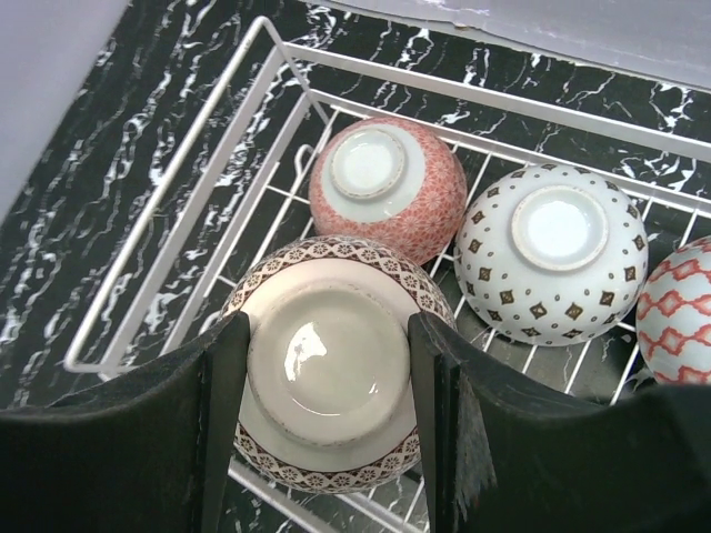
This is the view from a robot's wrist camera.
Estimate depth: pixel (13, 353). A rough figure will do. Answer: 45 cm
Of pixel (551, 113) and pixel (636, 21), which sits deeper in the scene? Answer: pixel (636, 21)
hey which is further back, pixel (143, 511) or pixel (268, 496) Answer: pixel (268, 496)
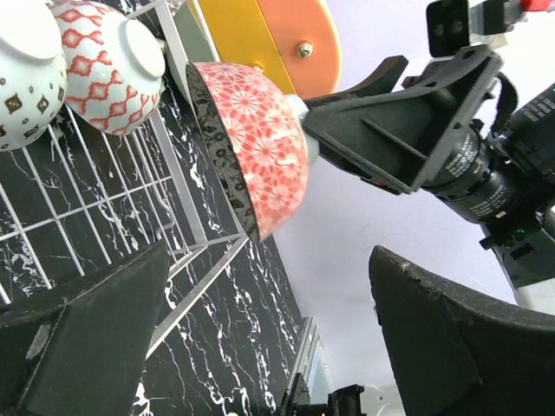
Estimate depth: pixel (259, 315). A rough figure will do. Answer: 60 cm
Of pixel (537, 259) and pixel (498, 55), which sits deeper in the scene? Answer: pixel (537, 259)
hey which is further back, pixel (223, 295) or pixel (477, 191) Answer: pixel (223, 295)
